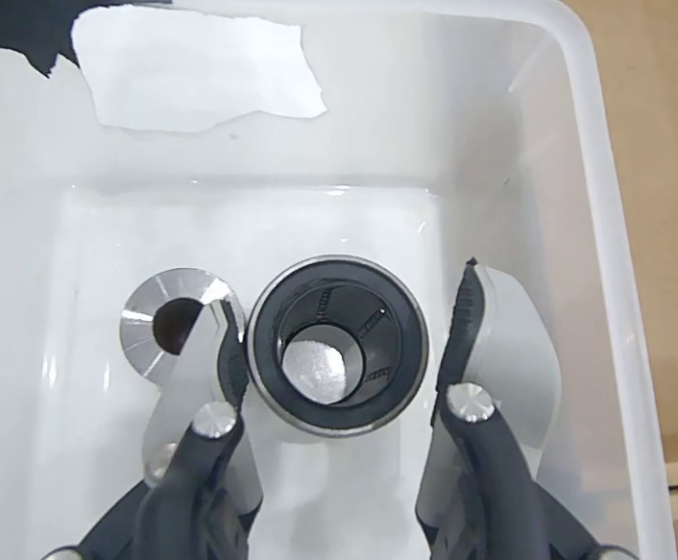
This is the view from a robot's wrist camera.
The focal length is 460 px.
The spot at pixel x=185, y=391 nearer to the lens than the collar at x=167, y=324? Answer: yes
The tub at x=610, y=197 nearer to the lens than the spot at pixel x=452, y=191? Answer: yes
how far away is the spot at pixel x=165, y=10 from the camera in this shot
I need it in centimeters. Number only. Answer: 12.9
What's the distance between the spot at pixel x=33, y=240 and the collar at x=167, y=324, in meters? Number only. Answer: 0.093
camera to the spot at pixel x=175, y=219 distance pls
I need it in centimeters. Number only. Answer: 20.9
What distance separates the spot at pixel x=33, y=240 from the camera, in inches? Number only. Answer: 7.7
